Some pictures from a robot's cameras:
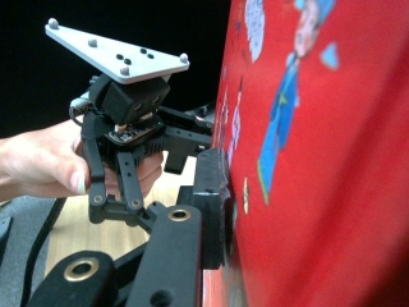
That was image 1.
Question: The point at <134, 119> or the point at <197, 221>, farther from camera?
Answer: The point at <134, 119>

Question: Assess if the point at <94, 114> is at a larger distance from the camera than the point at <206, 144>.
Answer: No

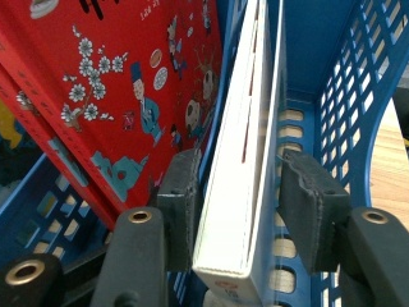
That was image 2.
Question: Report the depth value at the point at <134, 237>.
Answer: 2.4 inches

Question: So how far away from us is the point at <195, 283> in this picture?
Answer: 7.4 inches

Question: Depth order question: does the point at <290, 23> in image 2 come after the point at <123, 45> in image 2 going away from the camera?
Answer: Yes

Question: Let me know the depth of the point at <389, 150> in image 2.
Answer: 10.3 inches

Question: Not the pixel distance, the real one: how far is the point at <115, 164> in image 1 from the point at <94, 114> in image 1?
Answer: 1.6 inches

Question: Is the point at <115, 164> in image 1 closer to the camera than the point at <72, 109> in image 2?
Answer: No

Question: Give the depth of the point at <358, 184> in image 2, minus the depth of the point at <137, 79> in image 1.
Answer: -1.8 inches

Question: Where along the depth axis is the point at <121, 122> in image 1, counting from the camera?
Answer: 8.2 inches

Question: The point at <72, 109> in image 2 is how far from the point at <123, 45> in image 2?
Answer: 1.6 inches

